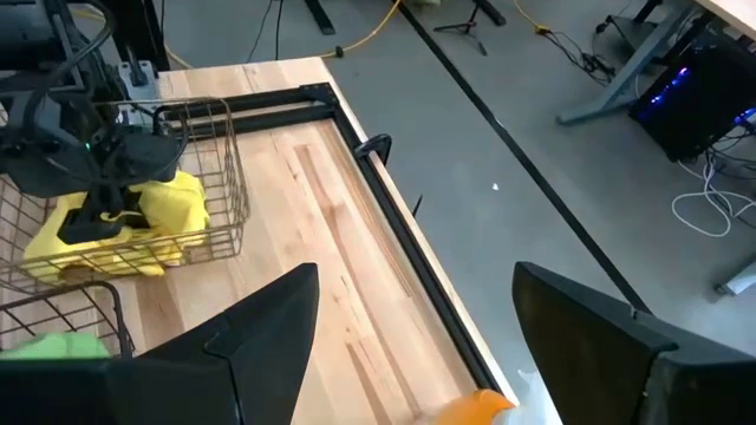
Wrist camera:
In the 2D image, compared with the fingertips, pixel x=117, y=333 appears lower.
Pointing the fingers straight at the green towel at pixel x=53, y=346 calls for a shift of 324 mm left and 187 mm down.
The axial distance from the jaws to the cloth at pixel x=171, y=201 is 328 mm.
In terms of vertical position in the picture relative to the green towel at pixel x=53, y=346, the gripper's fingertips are further up.
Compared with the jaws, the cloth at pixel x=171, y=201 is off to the left.
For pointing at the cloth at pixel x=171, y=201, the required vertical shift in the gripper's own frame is down.
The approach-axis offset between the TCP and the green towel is 196 mm.
